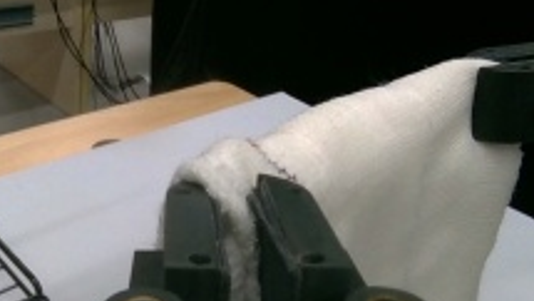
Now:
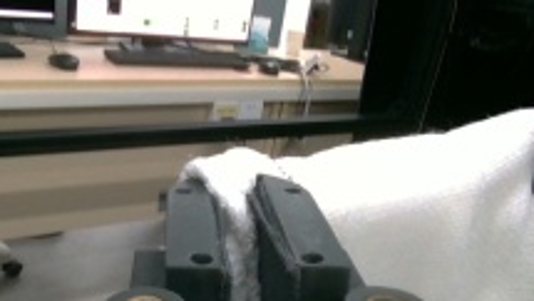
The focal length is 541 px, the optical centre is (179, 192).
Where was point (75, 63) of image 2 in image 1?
out of view
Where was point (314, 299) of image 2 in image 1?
on the gripper
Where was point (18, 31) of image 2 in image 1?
out of view
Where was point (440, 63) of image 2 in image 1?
out of view
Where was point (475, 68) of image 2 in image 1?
out of view
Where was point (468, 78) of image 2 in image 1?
out of view
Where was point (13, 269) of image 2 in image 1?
out of view
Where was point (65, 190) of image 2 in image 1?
out of view
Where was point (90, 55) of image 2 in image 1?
out of view
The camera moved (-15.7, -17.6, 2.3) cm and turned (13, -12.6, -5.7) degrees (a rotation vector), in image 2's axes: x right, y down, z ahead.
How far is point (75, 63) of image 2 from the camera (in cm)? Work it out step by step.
Same point in image 1: out of view, so can't triangulate
Depth by eye ≈ 140.1 cm
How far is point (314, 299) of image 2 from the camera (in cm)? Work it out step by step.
Same point in image 1: it moves with the camera, so can't triangulate
Depth by eye ≈ 7.6 cm
